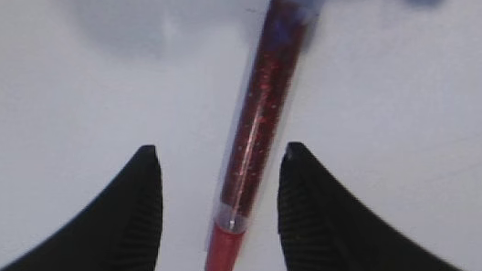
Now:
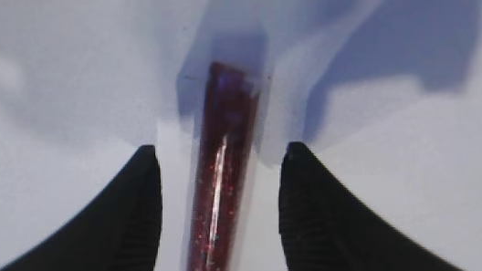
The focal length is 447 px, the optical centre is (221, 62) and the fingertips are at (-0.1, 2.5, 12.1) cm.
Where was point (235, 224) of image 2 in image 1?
[267, 156]
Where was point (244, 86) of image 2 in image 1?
[297, 15]
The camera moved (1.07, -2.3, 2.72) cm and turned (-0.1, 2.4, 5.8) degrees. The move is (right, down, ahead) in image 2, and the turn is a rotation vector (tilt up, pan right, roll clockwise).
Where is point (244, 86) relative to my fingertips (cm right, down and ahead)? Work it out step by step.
In image 1: (297, 15)
Lens distortion: small
With the camera's turn undone = (297, 15) rotated by (0.1, -2.4, -5.8) degrees = (273, 8)
Disparity in y = 8 - 86 = -78 px
Pixels from centre = 8 - 62 = -54 px
Depth = (focal length · move down - pixels from centre · move ahead) / disparity = (447 · (-2.3) - (-54) · 2.72) / (-78) = (-1028.1 - (-146.88)) / (-78) = -881.22 / (-78) = 11.3 cm
Right of the camera = (x - centre x) · depth / focal length = (244 - 221) · 11.3 / 447 = 0.6 cm
Down from the camera = (y - centre y) · depth / focal length = (86 - 62) · 11.3 / 447 = 0.6 cm
From the fingertips = (right, down, depth) - fingertips = (0.6, 0.6, 11.3) - (-0.1, 2.5, 12.1) = (0.7, -1.9, -0.8) cm
Between the fingers? no
